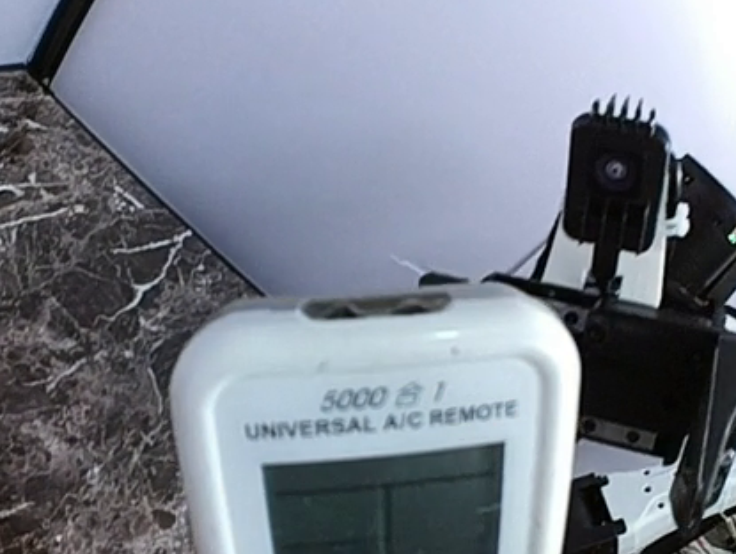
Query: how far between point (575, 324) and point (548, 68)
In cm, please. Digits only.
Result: 40.1
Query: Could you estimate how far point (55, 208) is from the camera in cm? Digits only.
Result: 50.8
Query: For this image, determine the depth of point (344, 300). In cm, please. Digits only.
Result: 7.2
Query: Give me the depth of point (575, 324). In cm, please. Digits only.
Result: 23.4
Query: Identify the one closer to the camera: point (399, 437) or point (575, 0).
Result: point (399, 437)
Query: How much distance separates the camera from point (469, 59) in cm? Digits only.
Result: 57.1
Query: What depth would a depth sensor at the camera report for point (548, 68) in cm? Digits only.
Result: 55.4
